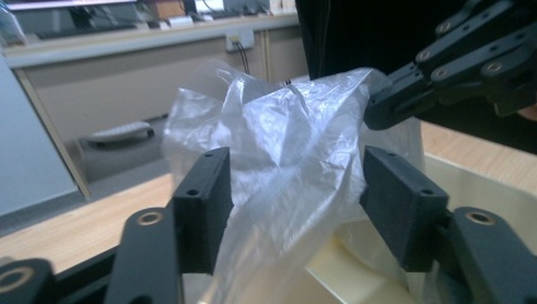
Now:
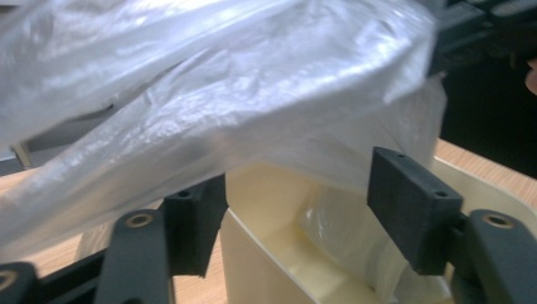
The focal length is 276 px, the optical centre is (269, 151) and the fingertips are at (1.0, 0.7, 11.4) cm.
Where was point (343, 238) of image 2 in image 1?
[369, 243]
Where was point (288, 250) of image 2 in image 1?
[328, 256]
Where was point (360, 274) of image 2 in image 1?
[393, 275]
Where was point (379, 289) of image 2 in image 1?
[411, 290]
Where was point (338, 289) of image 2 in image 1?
[377, 291]
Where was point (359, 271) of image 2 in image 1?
[391, 273]
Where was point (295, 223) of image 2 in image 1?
[334, 233]
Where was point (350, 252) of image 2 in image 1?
[377, 255]
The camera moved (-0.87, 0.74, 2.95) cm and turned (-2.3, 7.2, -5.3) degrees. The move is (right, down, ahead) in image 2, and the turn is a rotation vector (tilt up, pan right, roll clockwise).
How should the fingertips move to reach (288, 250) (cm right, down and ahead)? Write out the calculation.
Same point in image 1: (328, 256)
Lens distortion: small
With the camera's turn undone = (328, 256) rotated by (2.3, -7.2, 5.3) degrees = (283, 245)
Disparity in x = 283 − 288 = -5 px, too small to triangulate
Depth by eye ≈ 32.1 cm
Right of the camera = (x − centre x) × depth / focal length = (288 − 269) × 32.1 / 276 = 2.2 cm
Down from the camera = (y − centre y) × depth / focal length = (250 − 151) × 32.1 / 276 = 11.5 cm
Offset = (right, down, depth) − fingertips = (2.2, 11.5, 32.1) − (1.0, 0.7, 11.4) = (1.2, 10.8, 20.7) cm
Between the fingers? no
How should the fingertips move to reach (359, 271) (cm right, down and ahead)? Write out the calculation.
Same point in image 1: (391, 273)
Lens distortion: small, but the parallax is too slight for a reliable depth
Depth by eye ≈ 29.2 cm
Right of the camera = (x − centre x) × depth / focal length = (359 − 269) × 29.2 / 276 = 9.5 cm
Down from the camera = (y − centre y) × depth / focal length = (271 − 151) × 29.2 / 276 = 12.7 cm
Offset = (right, down, depth) − fingertips = (9.5, 12.7, 29.2) − (1.0, 0.7, 11.4) = (8.5, 12.0, 17.8) cm
Between the fingers? no
